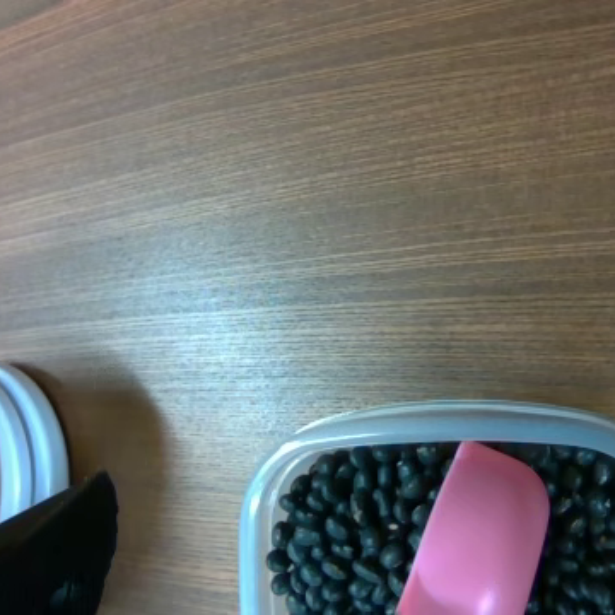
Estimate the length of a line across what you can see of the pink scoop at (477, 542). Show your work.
Real size ≈ 3.6 cm
Opposite edges: (427, 524), (536, 563)
Size in the image = √((536 − 427)² + (563 − 524)²) = 116 px
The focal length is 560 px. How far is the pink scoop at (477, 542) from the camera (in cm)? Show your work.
Distance = focal length × real size / size in the image = 560 × 3.6 / 116 = 17.4 cm
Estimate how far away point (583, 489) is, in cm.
19.7
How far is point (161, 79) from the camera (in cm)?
34.4
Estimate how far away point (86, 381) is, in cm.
34.4
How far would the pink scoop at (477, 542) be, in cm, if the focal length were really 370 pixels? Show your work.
Distance = focal length × real size / size in the image = 370 × 3.6 / 116 = 11.5 cm
